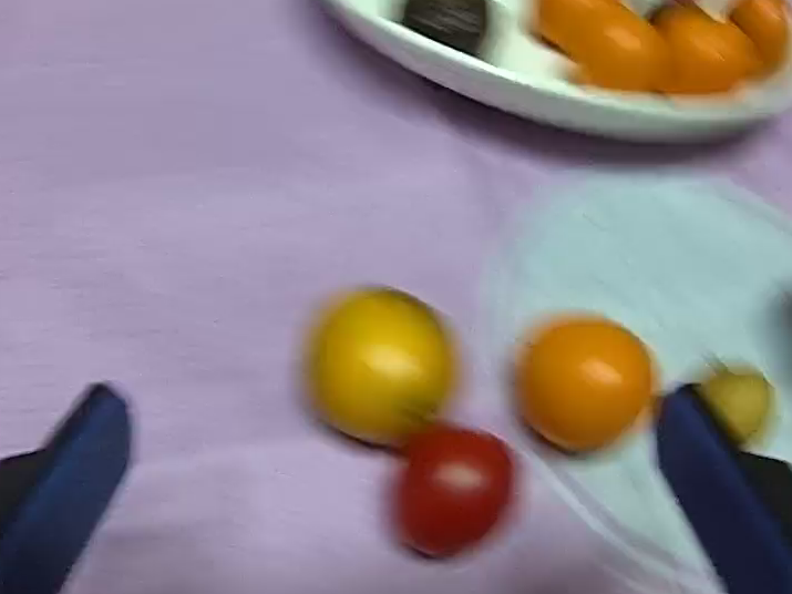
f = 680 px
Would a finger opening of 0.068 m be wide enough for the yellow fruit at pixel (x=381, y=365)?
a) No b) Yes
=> b) Yes
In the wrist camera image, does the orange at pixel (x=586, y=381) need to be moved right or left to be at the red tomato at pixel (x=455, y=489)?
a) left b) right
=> a) left
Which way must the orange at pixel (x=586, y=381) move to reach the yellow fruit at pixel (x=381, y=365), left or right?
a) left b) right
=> a) left
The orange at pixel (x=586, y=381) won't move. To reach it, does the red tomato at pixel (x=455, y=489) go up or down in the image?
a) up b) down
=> a) up
